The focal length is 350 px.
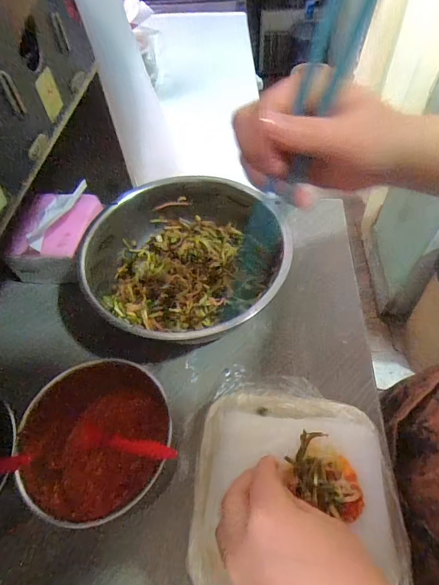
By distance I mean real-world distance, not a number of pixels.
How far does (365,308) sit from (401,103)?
87.1 cm

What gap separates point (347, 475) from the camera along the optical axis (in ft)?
0.844

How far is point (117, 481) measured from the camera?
299 millimetres

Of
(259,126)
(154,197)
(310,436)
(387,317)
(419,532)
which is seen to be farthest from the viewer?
(387,317)

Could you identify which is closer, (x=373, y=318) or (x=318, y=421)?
(x=318, y=421)

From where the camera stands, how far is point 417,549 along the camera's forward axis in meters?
0.313

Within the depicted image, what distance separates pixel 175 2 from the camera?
1.509m

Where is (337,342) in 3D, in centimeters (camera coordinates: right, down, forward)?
(13.1, 5.5, 38.9)

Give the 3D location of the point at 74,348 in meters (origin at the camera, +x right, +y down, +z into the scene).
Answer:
(-0.165, 0.064, 0.401)

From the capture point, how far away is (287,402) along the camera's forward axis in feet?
1.059

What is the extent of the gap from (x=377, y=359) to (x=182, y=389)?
114.2 centimetres

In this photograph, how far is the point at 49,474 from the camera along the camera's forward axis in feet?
0.959

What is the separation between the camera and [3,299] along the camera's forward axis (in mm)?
437

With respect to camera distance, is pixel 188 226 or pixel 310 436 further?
pixel 188 226

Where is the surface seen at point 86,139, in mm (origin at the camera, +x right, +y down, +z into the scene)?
(-159, -183, 421)

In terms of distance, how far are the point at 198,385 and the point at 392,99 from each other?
155.3 centimetres

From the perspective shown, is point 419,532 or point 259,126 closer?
point 259,126

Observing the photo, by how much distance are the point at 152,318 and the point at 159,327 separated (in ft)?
0.040

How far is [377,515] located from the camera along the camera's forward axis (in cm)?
26.0

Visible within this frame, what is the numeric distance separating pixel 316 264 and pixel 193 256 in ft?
0.510

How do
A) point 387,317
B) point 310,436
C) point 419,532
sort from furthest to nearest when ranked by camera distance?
point 387,317
point 419,532
point 310,436

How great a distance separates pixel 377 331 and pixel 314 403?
47.99 inches

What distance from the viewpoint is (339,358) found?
381 millimetres
